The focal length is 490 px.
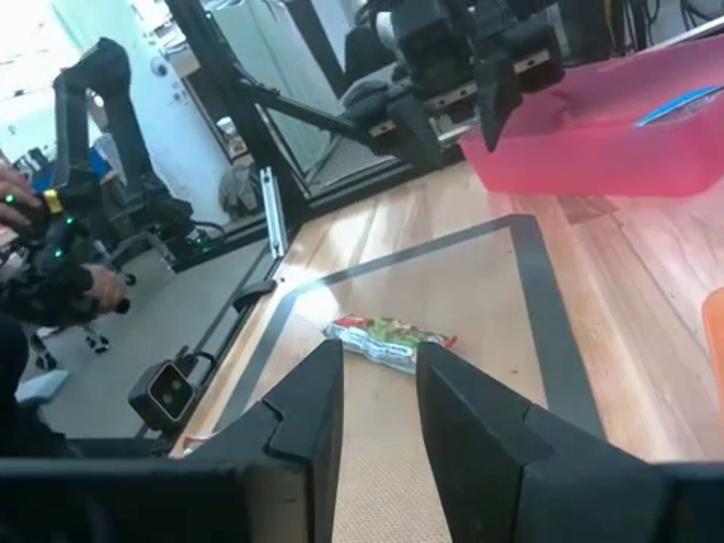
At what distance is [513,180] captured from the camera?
21.41 inches

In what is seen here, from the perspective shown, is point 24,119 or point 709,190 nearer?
point 709,190

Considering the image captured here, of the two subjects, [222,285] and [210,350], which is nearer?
[210,350]

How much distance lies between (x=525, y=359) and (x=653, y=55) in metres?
0.417

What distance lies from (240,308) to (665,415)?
1.617ft

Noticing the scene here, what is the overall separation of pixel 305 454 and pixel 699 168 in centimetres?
43.9

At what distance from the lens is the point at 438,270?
1.593ft

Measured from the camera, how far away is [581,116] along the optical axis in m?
0.650

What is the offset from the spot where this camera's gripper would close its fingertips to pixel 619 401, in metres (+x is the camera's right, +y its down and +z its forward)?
(0.136, 0.052, 0.166)

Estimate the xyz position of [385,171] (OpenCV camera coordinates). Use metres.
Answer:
(0.036, -0.160, 0.791)

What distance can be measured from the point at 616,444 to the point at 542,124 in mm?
490

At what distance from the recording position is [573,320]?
13.62 inches

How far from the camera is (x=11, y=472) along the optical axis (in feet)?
0.111

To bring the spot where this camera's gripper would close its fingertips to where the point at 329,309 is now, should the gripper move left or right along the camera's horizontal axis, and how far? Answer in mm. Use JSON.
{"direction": "left", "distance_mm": 39}

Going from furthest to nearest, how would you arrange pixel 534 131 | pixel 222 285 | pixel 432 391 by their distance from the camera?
pixel 222 285 → pixel 534 131 → pixel 432 391

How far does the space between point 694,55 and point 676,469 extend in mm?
612

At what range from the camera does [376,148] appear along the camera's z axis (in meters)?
0.503

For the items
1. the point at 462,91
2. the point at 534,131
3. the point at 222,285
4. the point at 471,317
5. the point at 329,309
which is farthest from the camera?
the point at 222,285

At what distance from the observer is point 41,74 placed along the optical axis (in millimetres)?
3337

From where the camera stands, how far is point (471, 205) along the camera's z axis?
0.579m

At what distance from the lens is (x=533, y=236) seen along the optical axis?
462 millimetres

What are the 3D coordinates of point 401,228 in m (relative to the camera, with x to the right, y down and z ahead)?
(0.048, -0.053, 0.615)

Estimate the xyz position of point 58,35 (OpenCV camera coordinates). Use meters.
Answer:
(-2.186, -1.698, 3.376)

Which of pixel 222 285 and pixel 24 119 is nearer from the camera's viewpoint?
pixel 222 285

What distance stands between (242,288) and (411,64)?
1.254 feet

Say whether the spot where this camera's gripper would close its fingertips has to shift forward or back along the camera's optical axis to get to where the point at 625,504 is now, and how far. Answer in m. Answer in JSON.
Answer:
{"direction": "back", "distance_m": 0.068}

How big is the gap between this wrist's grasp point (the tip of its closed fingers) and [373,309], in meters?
0.369
